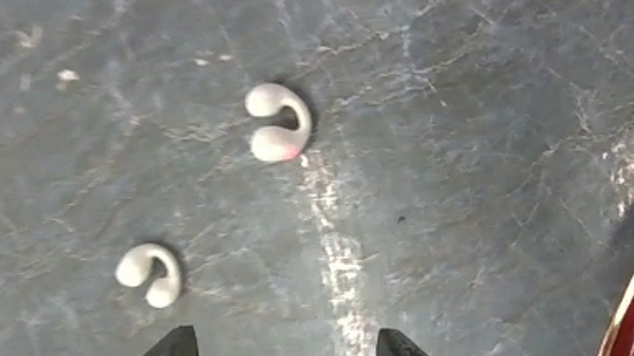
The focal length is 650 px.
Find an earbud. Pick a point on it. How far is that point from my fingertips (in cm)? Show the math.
Where the fingertips would meet: at (286, 343), depth ≈ 14.9 cm
Earbud: at (134, 269), depth ≈ 26.8 cm
Forward = object depth − fingertip depth = 26.8 − 14.9 = 11.9 cm
Right of the fingertips ≈ -6.4 cm
Down from the fingertips ≈ -1.4 cm
Straight-line distance = √(forward² + right² + down²) = √(11.9² + (-6.4)² + (-1.4)²) = 13.6 cm
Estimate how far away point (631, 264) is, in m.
0.208
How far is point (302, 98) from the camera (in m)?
0.235
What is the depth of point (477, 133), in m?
0.216
